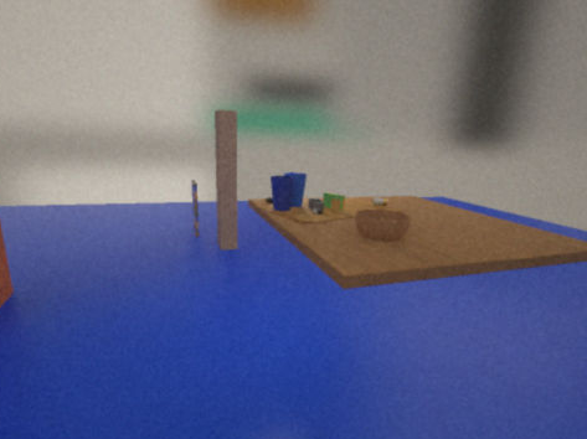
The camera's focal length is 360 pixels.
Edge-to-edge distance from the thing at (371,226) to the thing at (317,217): 4.5 in
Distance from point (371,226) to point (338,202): 14.4 in
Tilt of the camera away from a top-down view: 77°
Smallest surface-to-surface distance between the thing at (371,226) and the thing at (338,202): 9.5 in
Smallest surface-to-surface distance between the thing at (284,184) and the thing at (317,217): 2.9 in
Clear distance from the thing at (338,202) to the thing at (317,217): 5.1 in
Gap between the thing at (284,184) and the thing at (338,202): 4.9 in
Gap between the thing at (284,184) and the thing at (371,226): 10.9 in
